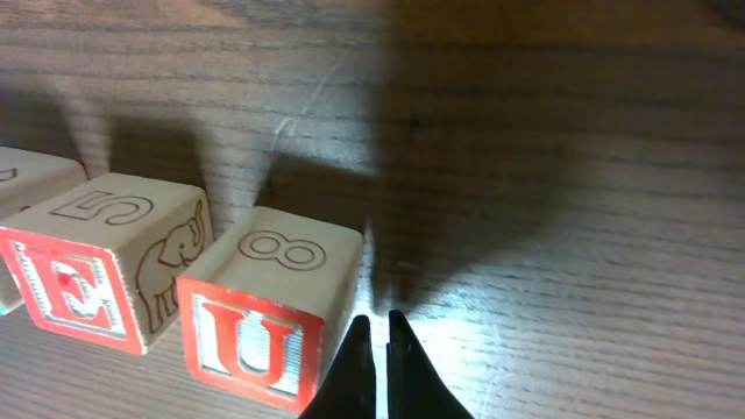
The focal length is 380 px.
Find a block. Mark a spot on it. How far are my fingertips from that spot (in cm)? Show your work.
Where the fingertips would meet: at (367, 346), depth ~ 9.5 cm
Block: at (99, 246), depth ~ 7.3 cm
Ahead = object depth - fingertip depth = 7.3 - 9.5 = -2.2 cm
Right of the fingertips ~ -5.2 cm
Down from the fingertips ~ -2.7 cm
Straight-line distance = sqrt(ahead**2 + right**2 + down**2) = sqrt((-2.2)**2 + (-5.2)**2 + (-2.7)**2) = 6.3 cm
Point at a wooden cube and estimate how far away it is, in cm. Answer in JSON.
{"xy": [37, 175], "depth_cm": 9.4}
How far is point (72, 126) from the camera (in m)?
0.098
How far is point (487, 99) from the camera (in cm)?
7.3
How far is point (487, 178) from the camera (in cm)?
8.0
